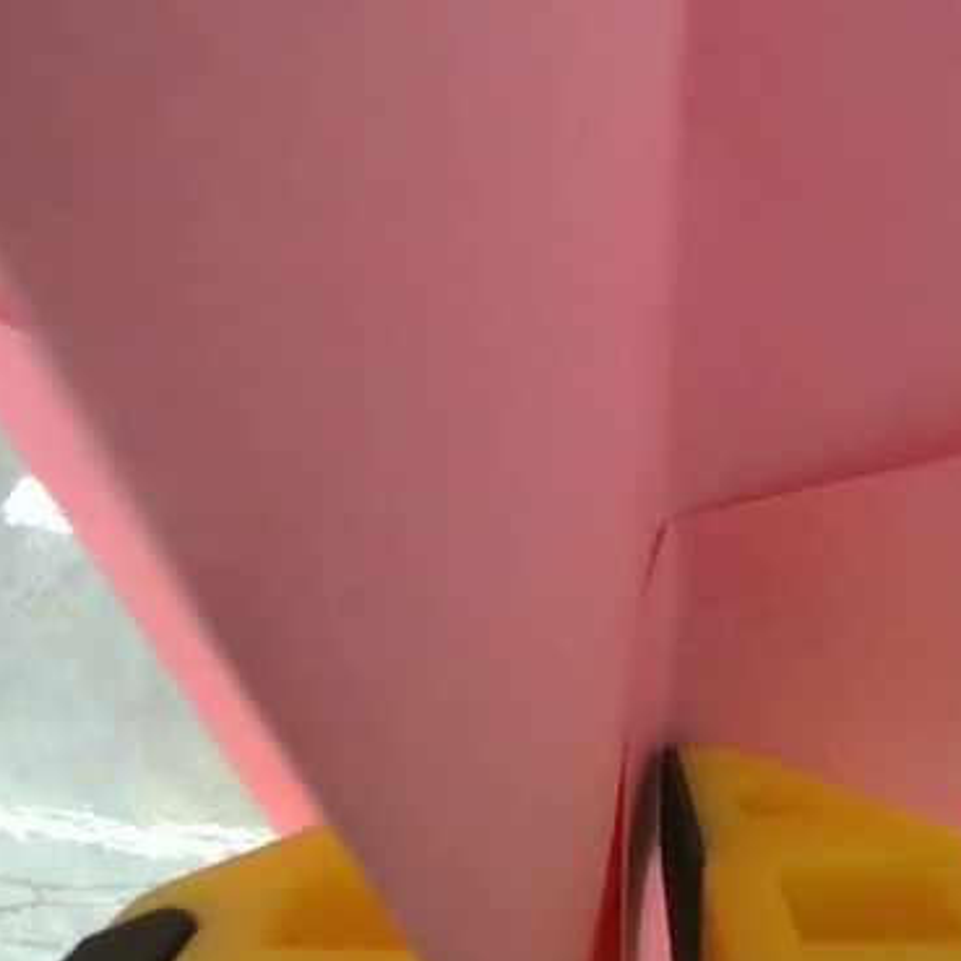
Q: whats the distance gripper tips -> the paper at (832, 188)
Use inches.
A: 2.2
